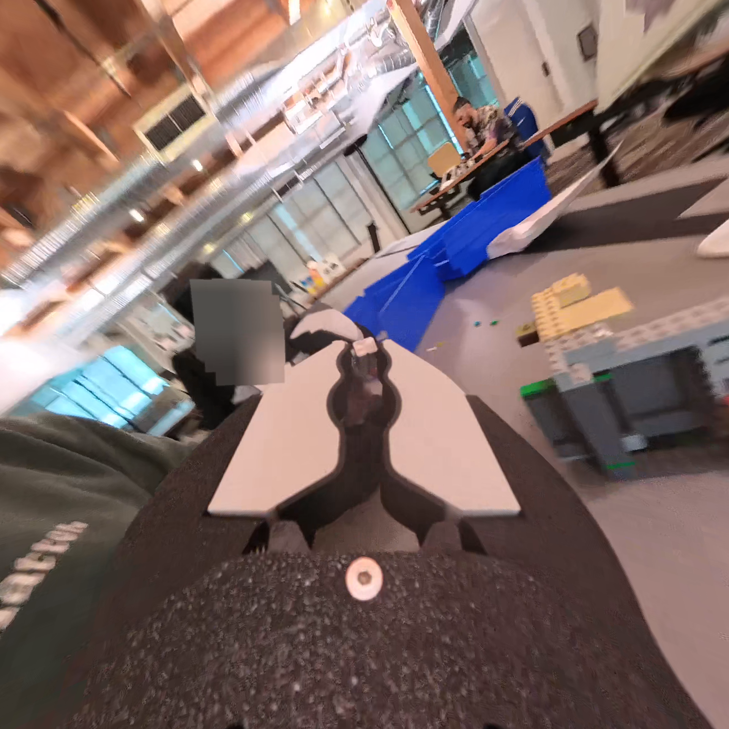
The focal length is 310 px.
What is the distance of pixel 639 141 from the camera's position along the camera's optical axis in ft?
9.870

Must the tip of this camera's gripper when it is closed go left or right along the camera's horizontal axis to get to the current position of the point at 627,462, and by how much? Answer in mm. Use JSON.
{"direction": "right", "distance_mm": 156}

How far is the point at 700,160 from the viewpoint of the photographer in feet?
5.899

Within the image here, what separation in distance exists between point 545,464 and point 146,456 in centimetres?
39.3

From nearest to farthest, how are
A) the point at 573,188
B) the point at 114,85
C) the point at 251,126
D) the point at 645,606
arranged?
the point at 645,606, the point at 573,188, the point at 114,85, the point at 251,126

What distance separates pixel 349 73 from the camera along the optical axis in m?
4.591

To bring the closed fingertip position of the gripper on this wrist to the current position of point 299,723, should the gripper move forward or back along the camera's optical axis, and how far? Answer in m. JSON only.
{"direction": "back", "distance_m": 0.107}

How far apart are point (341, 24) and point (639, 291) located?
4.359m

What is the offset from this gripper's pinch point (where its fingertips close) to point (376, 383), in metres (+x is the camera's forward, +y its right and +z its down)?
(0.112, 0.010, 0.024)

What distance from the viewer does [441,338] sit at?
20.48 inches

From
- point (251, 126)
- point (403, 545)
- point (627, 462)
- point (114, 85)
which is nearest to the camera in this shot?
point (627, 462)

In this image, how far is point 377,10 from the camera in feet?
10.646

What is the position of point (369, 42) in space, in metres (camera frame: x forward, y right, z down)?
(4.157, 0.065, -4.373)

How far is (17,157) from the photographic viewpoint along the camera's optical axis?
2832mm

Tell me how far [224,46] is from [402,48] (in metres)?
2.556

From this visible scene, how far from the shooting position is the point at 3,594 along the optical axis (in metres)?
0.162

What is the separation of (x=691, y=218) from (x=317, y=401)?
0.506 meters

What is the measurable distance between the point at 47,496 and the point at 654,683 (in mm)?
334

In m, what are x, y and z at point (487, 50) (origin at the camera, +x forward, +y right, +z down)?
(4.508, 1.811, -4.631)

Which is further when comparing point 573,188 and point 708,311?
point 573,188

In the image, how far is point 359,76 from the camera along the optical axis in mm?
4656

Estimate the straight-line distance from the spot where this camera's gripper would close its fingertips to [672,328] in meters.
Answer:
0.154

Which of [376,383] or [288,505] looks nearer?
[288,505]

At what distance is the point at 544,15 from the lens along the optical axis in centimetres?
359.6

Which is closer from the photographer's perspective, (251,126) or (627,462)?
(627,462)

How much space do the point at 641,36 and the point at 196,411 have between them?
3.618 meters

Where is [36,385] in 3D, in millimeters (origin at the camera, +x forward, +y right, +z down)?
(4353, -4666, 300)
